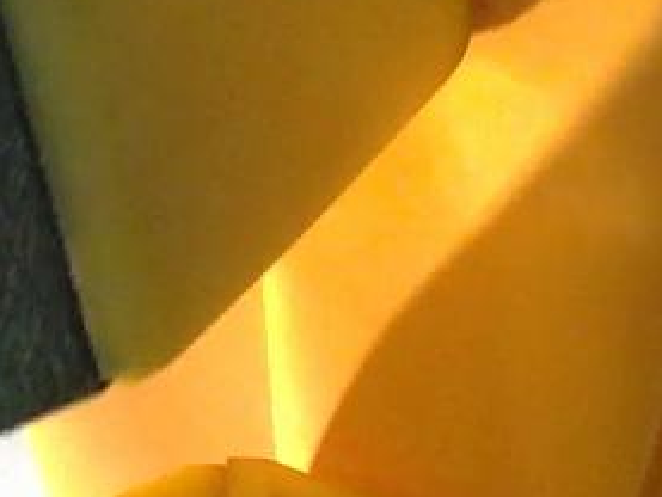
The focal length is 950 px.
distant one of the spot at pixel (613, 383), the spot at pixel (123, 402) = The spot at pixel (123, 402)
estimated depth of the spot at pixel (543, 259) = 3.2 inches
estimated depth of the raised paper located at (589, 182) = 3.1 inches
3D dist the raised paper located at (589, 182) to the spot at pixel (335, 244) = 1.0 inches
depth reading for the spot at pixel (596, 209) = 3.1 inches
